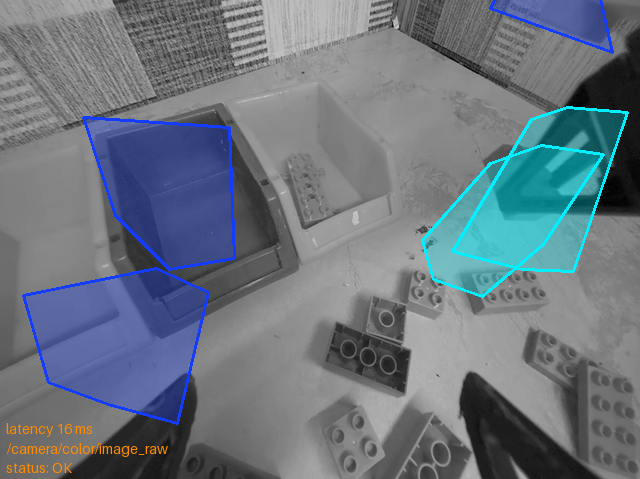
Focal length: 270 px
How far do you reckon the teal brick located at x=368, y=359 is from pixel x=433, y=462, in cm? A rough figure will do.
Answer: Somewhere around 7 centimetres.
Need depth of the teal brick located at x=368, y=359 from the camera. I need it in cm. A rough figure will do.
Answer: That's 22 centimetres.
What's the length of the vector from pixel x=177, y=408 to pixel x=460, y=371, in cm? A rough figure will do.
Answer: ~23 centimetres
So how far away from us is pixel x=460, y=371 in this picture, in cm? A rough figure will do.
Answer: Around 23 centimetres.
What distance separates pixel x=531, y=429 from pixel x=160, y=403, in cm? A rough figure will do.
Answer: Best guess: 10 centimetres.
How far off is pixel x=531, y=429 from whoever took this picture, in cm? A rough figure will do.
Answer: 7 centimetres from the camera.
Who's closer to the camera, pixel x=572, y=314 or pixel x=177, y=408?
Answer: Pixel x=177, y=408 is the nearer one.
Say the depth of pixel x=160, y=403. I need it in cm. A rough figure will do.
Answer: Its depth is about 8 centimetres.
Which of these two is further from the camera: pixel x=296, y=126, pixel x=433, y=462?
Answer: Pixel x=296, y=126, by depth.
